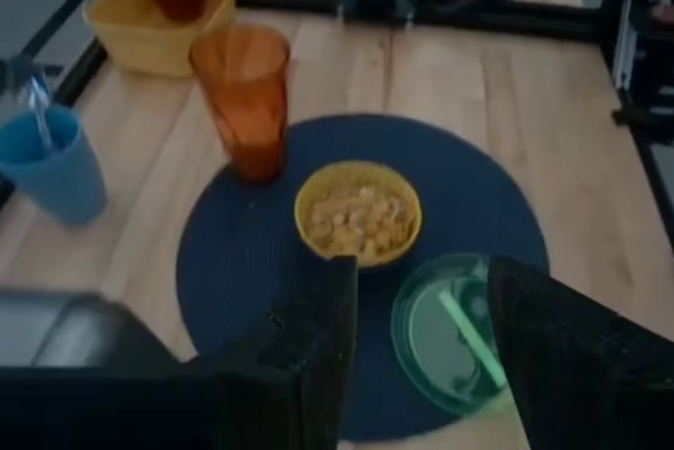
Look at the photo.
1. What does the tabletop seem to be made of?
The tabletop seems to be made of light-coloured wood.
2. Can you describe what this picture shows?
A gripper's dark jaws reach over a table set with a dark blue mat, a yellow bowl of food, a green dish with a light green utensil on it, an orange tumbler and a blue cup.
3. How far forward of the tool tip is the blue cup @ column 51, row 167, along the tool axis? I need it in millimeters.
313 mm
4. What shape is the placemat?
The placemat is round.
